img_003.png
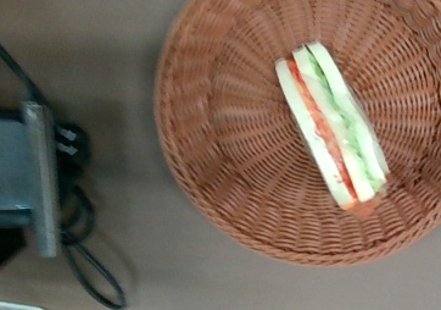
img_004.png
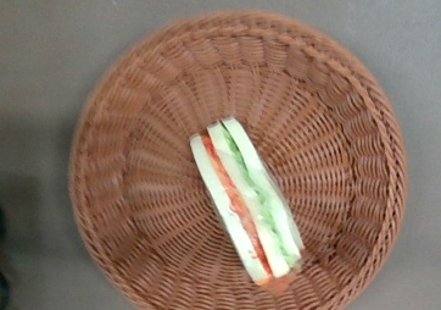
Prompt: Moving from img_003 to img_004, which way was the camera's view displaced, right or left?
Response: right

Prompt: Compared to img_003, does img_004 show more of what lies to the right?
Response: yes

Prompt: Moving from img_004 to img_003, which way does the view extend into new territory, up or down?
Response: down

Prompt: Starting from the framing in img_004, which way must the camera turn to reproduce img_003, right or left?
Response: left

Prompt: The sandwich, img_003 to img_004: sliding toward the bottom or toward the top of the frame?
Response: toward the bottom

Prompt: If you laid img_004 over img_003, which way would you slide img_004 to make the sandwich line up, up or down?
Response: up

